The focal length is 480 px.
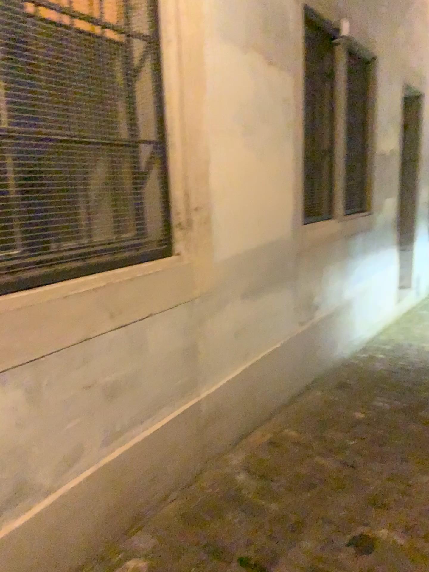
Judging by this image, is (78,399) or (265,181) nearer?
(78,399)

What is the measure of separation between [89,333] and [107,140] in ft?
2.19

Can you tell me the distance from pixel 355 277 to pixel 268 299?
5.95 feet

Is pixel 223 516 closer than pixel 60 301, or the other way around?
pixel 60 301

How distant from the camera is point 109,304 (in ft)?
5.23

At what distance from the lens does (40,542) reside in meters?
1.38

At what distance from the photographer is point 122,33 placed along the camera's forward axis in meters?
1.74

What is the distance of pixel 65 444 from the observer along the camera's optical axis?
1.47 m

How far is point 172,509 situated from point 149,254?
1011mm

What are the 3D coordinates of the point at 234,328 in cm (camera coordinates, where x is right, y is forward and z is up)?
(10, 238, -24)

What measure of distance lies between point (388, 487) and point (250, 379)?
828 mm

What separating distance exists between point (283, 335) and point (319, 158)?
1.39 m

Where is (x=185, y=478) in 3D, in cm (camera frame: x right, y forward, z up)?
(-12, 206, -86)

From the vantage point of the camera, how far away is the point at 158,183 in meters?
1.90

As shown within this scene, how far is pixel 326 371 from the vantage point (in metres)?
3.60

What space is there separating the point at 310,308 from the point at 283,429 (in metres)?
0.97

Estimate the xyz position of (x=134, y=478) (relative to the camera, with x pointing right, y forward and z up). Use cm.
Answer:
(-29, 175, -73)

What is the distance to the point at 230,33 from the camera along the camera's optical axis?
6.99ft

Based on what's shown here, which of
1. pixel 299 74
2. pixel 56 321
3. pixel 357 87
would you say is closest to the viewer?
pixel 56 321

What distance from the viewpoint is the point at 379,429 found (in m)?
2.64

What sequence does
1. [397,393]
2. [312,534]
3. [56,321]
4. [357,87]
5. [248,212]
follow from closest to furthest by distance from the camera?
[56,321] < [312,534] < [248,212] < [397,393] < [357,87]

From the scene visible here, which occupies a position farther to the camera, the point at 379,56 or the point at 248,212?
the point at 379,56

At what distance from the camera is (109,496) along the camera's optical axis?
5.37 ft
